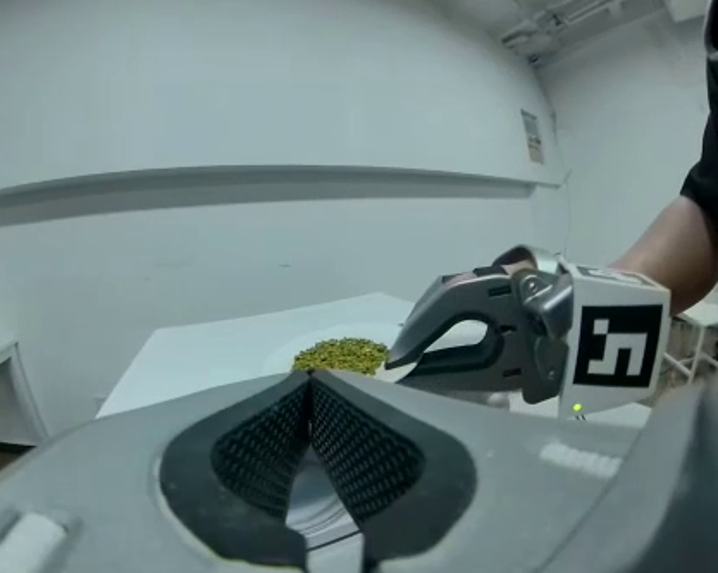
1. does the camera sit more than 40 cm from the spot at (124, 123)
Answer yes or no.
yes
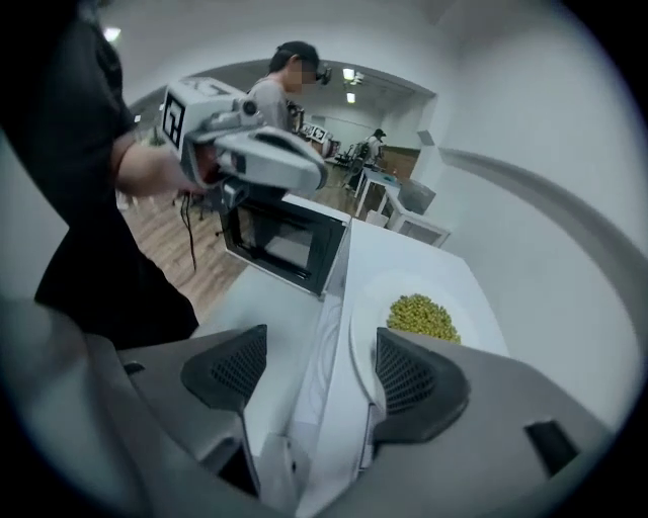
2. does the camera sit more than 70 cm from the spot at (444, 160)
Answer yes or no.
yes
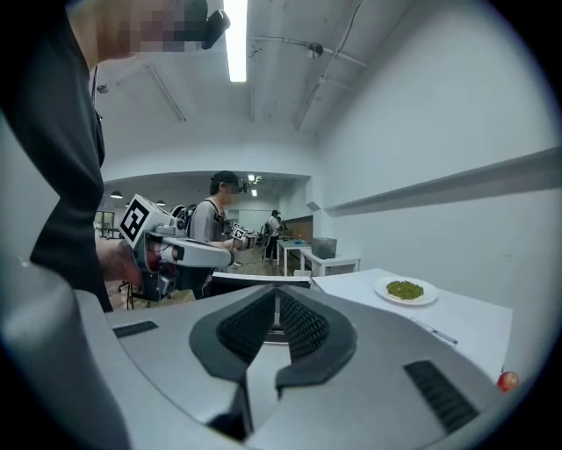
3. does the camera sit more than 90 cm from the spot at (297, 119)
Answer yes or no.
yes
